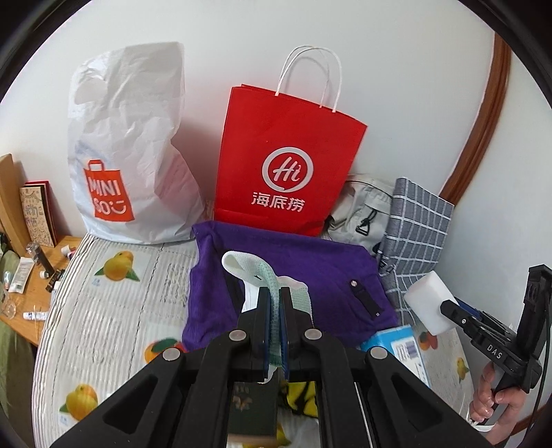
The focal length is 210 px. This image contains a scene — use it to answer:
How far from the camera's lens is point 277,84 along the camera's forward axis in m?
0.331

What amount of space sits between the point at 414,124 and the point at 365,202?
0.920ft

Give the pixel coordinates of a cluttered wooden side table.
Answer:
[36,297]

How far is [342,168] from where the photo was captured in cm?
34.7

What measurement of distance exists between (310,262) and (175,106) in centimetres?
35.7

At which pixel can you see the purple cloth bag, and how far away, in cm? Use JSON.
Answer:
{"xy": [321, 276], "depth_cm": 39.7}

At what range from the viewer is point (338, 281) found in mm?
398

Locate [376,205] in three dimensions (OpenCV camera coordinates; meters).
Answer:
(0.225, -0.073, 0.415)

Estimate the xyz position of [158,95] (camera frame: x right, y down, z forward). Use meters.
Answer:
(-0.131, -0.165, 0.176)

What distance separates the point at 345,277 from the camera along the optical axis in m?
0.410

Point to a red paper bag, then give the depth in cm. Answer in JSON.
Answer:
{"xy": [286, 165], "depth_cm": 33.3}

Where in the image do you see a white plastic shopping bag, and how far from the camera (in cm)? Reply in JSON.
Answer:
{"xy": [131, 155], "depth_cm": 20.2}

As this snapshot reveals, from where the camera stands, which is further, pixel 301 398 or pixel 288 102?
pixel 288 102

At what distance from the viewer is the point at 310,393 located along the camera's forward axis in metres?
0.212

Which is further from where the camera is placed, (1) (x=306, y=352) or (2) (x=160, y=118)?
(2) (x=160, y=118)

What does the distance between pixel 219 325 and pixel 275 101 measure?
32.2cm

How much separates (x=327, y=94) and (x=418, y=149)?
317 mm

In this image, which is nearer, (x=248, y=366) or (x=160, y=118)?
(x=248, y=366)

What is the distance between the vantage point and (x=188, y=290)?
308mm

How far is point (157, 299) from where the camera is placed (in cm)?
28.0

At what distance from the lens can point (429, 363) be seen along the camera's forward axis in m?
0.296
